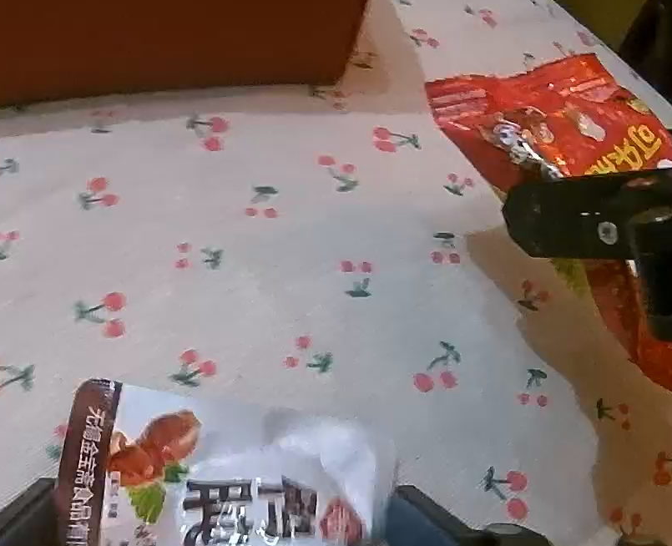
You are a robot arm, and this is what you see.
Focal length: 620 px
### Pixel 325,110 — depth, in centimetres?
It's about 22.6 cm away.

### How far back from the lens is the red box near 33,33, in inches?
Around 6.9 in.

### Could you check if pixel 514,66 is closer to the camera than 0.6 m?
Yes.

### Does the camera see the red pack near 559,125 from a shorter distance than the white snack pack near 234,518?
No.

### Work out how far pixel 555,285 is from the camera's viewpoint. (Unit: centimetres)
20.9 cm.

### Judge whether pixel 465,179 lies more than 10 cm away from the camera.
Yes.

